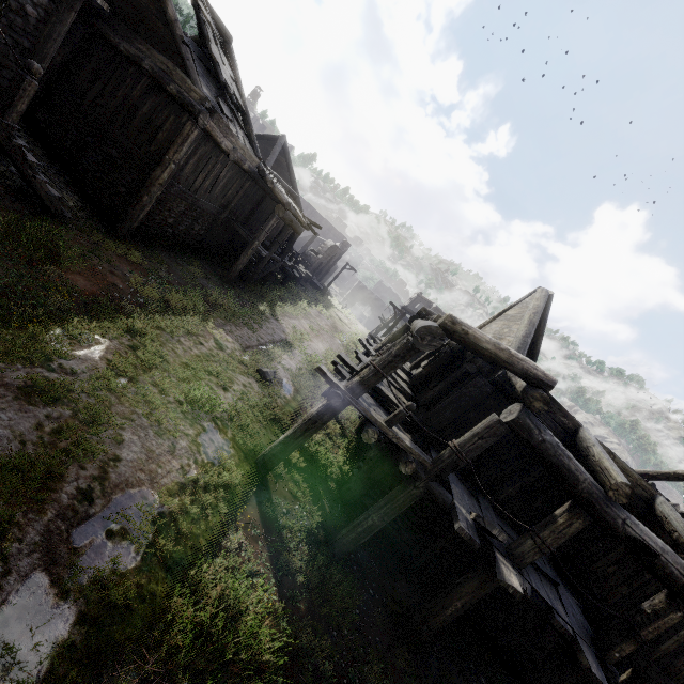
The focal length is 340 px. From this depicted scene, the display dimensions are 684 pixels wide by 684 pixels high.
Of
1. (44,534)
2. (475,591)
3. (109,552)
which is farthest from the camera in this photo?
(475,591)

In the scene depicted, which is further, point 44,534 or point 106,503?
point 106,503

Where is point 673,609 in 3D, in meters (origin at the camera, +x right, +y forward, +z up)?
(6.07, 6.26, -4.90)

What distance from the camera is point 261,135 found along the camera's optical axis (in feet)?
80.7

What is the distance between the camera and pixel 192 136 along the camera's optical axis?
1148 cm

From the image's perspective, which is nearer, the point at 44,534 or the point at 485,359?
the point at 44,534

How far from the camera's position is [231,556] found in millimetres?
5164

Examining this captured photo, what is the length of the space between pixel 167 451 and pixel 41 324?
3.27m

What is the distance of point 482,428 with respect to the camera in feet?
22.3

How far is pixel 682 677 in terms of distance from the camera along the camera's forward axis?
8.28 metres

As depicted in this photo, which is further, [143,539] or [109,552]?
[143,539]

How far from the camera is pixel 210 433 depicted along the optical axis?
7160 mm

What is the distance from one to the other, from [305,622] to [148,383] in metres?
5.20

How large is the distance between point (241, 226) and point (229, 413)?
12352 mm

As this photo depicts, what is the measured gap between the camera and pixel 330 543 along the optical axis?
7289 millimetres

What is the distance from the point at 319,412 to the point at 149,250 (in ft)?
31.8

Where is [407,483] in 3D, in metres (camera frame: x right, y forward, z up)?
(1.34, 6.99, -2.90)

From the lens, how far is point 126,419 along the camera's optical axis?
593cm

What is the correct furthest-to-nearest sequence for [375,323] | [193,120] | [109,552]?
[375,323]
[193,120]
[109,552]

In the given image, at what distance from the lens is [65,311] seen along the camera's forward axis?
23.3 ft

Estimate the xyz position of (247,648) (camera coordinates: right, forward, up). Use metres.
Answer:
(-1.21, 4.37, -3.91)

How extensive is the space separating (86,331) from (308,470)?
20.1ft

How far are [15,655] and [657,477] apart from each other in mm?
19763
